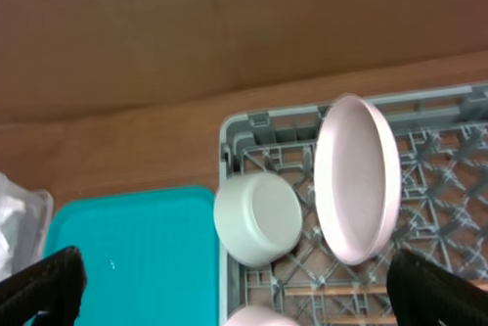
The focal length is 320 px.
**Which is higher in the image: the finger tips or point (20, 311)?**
the finger tips

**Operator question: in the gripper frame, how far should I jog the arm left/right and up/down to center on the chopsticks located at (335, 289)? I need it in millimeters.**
right 127 millimeters and down 259 millimeters

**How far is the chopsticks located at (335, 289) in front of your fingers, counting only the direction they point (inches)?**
8.7 inches

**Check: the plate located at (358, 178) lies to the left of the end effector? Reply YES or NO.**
NO

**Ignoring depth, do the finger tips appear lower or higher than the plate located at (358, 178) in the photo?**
lower

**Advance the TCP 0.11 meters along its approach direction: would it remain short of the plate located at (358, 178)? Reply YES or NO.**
YES

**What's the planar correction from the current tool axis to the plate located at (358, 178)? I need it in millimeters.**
right 137 millimeters and down 107 millimeters

